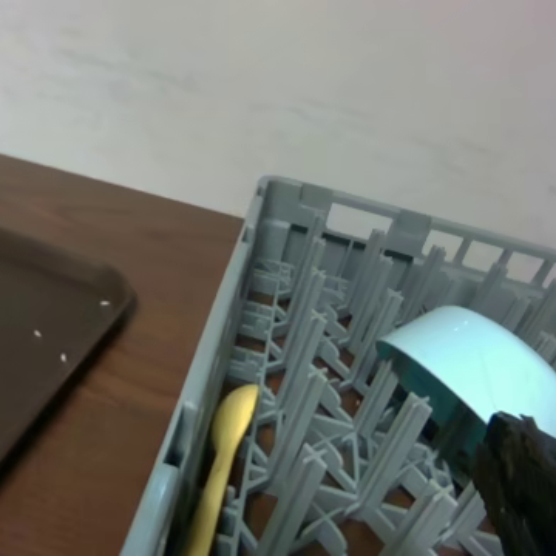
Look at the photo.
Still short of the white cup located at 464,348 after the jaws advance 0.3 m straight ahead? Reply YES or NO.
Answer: NO
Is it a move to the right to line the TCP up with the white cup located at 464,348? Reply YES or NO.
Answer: YES
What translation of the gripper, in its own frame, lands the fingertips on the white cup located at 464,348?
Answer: right 0.121 m, then down 0.068 m, then forward 0.144 m
